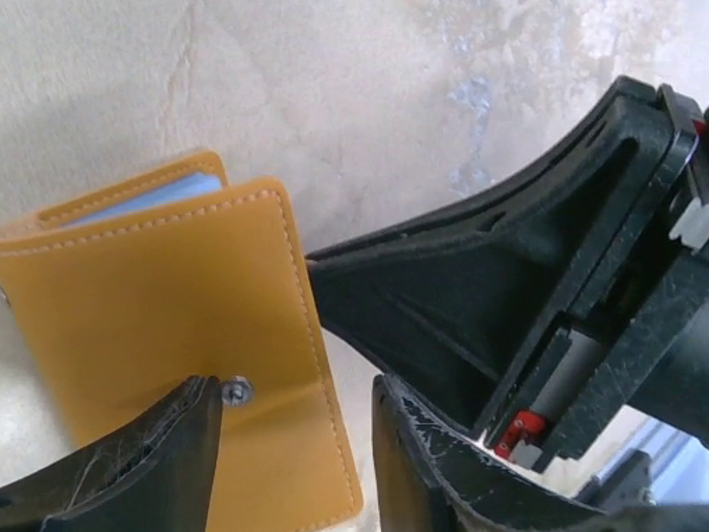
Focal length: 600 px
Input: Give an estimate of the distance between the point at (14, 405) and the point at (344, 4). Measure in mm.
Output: Roughly 171 mm.
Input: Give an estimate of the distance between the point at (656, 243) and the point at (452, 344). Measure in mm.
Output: Roughly 61 mm.
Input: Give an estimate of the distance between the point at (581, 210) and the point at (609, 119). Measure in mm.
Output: Roughly 21 mm.
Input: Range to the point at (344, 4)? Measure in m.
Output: Roughly 0.220 m.
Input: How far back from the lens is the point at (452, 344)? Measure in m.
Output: Roughly 0.178 m.
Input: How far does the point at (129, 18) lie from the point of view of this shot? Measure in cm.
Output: Roughly 16.7 cm.
